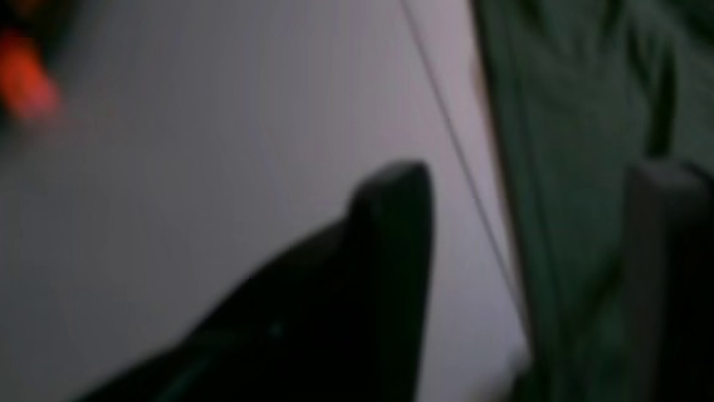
### Pick the farther one: point (352, 143) or point (72, 324).
point (352, 143)

### Is the camera more than 40 cm away from point (97, 195)? Write 1 for yes and 0 for no.
0

### Determine whether point (297, 171) is positioned at a distance of less than 20 cm from the camera. Write 1 for yes and 0 for no.
0

### distance camera point (536, 235)
Measure in cm.
35.1

### What's the depth to point (262, 102) (cm)?
36.3

### Is point (245, 8) less than 26 cm out from the lens? Write 1 for yes and 0 for no.
0

